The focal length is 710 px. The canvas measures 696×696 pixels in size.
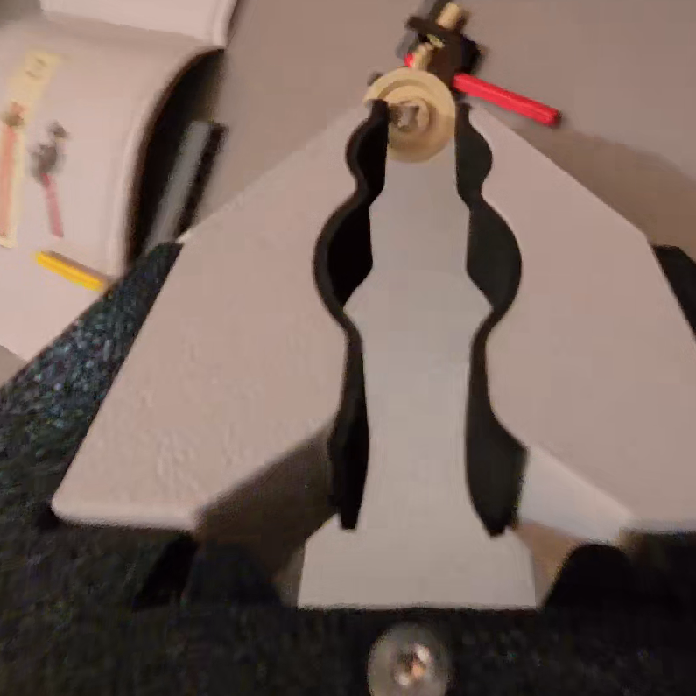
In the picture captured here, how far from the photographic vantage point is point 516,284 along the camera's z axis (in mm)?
89

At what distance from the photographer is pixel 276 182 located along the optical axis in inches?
4.26

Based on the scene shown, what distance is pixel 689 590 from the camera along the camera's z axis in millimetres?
63

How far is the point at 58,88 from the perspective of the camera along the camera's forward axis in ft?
0.797

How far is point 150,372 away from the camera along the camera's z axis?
83 mm

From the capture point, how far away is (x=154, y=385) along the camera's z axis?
0.081 m

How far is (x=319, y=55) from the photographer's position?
21.3 cm
